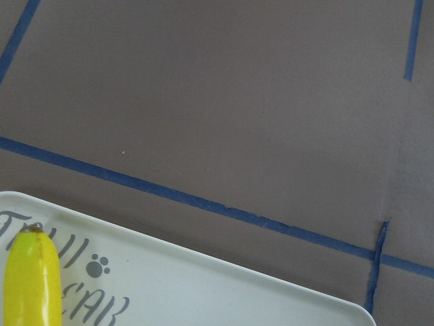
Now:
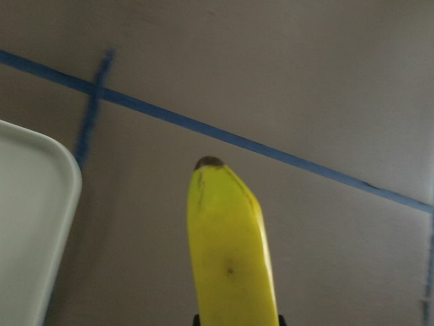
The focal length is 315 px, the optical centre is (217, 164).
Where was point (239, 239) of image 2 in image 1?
out of view
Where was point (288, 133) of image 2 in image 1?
out of view
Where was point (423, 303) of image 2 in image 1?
out of view
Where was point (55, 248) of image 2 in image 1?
out of view
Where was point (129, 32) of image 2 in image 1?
[395, 205]
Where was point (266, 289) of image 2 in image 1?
out of view
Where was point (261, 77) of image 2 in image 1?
out of view
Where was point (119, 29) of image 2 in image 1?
[389, 204]
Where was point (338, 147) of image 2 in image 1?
out of view
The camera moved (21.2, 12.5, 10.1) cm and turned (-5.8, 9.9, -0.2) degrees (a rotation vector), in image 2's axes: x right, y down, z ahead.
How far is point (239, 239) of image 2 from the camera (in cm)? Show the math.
In image 1: out of view, so can't triangulate
Depth ≈ 11.7 cm
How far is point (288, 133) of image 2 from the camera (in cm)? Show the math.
In image 1: out of view, so can't triangulate
Depth ≈ 33.5 cm
